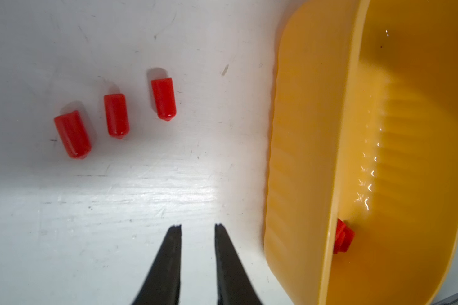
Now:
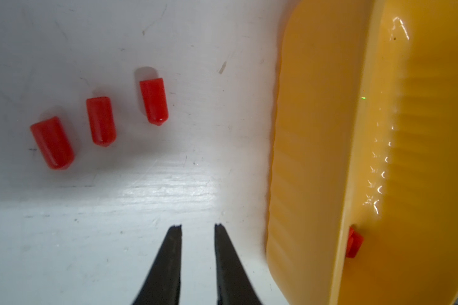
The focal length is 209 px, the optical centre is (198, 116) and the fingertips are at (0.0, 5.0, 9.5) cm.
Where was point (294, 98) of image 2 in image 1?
[290, 98]
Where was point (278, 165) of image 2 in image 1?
[276, 160]
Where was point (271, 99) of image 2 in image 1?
[268, 100]
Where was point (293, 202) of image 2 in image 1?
[289, 193]
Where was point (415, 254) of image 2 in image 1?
[403, 248]
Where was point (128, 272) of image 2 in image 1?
[135, 259]
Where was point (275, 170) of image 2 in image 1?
[273, 166]
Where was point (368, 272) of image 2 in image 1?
[360, 266]
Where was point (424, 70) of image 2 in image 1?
[410, 76]
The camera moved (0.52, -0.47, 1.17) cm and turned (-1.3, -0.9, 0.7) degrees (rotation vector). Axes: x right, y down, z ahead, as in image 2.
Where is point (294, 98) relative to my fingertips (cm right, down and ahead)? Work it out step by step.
Same point in image 1: (290, 98)
Lens distortion: small
Without the rotation = (290, 98) rotated by (1.3, 0.9, -0.7) degrees = (294, 92)
Parallax in y = 92 - 98 = -6 px, too small to triangulate
Depth ≈ 12.3 cm
Right of the camera = (x - centre x) * depth / focal length = (294 - 198) * 12.3 / 209 = 5.6 cm
Down from the camera = (y - centre y) * depth / focal length = (98 - 116) * 12.3 / 209 = -1.1 cm
From the fingertips = (right, down, depth) - fingertips = (5.6, -1.1, 12.3) - (0.0, 5.0, 9.5) = (5.6, -6.1, 2.8) cm
Would the fingertips close on that exact spot? no
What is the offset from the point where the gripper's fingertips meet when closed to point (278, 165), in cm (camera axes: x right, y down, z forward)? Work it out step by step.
Same point in image 1: (276, 160)
Lens distortion: small, but non-square pixels can throw off triangulation
Depth ≈ 14.2 cm
Right of the camera ≈ 5.5 cm
Down from the camera ≈ 3.1 cm
From the fingertips = (right, down, depth) - fingertips = (5.5, 3.1, 14.2) - (0.0, 5.0, 9.5) = (5.5, -1.9, 4.7) cm
Would the fingertips close on that exact spot? no
